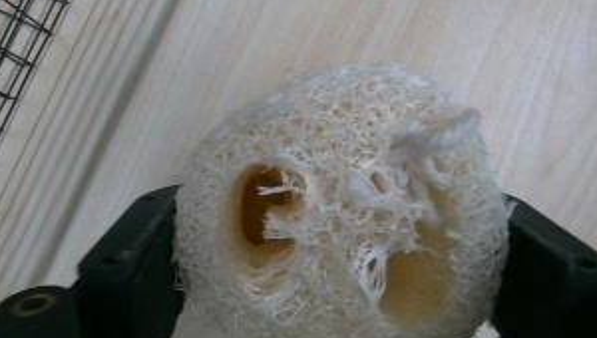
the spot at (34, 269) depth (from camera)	15.1 cm
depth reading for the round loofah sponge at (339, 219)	6.5 cm
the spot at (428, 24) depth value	16.3 cm
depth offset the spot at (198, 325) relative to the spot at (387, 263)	8.3 cm
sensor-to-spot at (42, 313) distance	6.1 cm
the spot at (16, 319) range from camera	6.0 cm
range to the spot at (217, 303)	6.8 cm
